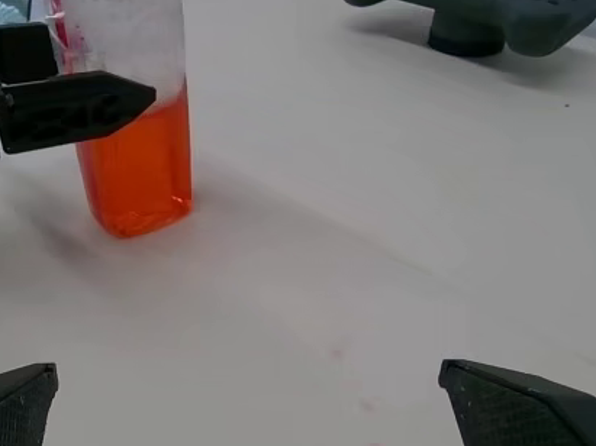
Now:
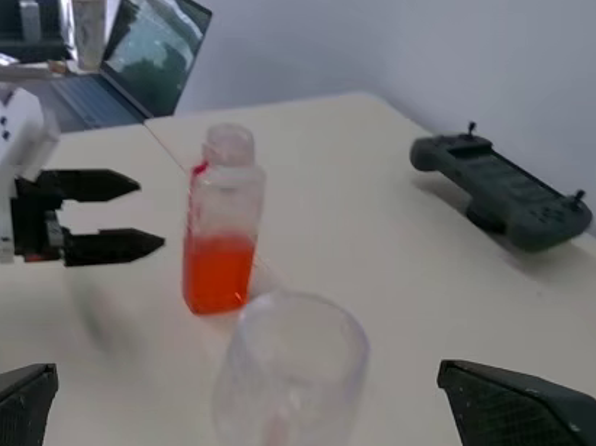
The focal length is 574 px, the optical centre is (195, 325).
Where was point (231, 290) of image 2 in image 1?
[165, 191]
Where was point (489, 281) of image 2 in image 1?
[502, 107]
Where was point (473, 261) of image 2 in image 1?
[469, 90]
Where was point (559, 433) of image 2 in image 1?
on the gripper
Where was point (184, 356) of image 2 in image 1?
[122, 306]
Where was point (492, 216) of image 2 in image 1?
[475, 28]
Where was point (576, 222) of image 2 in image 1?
out of view
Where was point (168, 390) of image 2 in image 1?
[111, 364]
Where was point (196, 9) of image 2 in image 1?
out of view
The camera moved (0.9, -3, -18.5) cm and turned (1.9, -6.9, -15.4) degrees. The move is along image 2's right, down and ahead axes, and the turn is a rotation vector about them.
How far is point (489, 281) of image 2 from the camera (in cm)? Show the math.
Match in image 1: (502, 107)
Lens distortion: small
Corrected for the turn = (502, 107) rotated by (-1.9, 6.9, 15.4) degrees = (643, 216)
Shift in x = 643 − 489 = 154 px
Pixels from centre = 643 − 195 = 448 px
Depth = (focal length × move right − pixels from centre × move ahead) ÷ shift = (574 × 0.9 − 448 × (-18.5)) ÷ 154 = (516.6 − (-8288)) ÷ 154 = 8804.6 ÷ 154 = 57.2 cm
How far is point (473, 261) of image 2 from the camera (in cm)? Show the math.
Match in image 1: (469, 90)
Lens distortion: small
Corrected for the turn = (469, 90) rotated by (-1.9, 6.9, 15.4) degrees = (610, 191)
Shift in x = 610 − 473 = 137 px
Pixels from centre = 610 − 195 = 415 px
Depth = (focal length × move right − pixels from centre × move ahead) ÷ shift = (574 × 0.9 − 415 × (-18.5)) ÷ 137 = (516.6 − (-7677.5)) ÷ 137 = 8194.1 ÷ 137 = 59.8 cm
